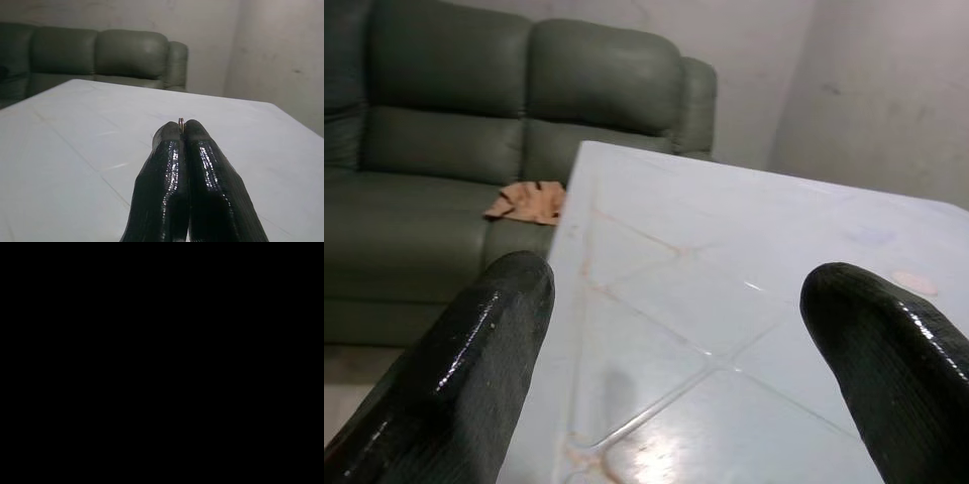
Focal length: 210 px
| 3D dist the point at <286, 226> to the point at <52, 188> (cm) | 30.0 |
| proximity winner the point at <243, 103> vs the point at <52, 188> | point at <52, 188> |
| estimated 3D distance, the point at <296, 54> to the point at <319, 24> (cm) | 12.3 |
| the point at <243, 103> / the point at <189, 217> distance (cm) | 79.5 |
| the point at <189, 217> vs the point at <132, 94> farther | point at <132, 94> |
| the point at <286, 226> depth value (cm) | 24.5 |
| sensor-to-point at <296, 54> distance (cm) | 83.8 |
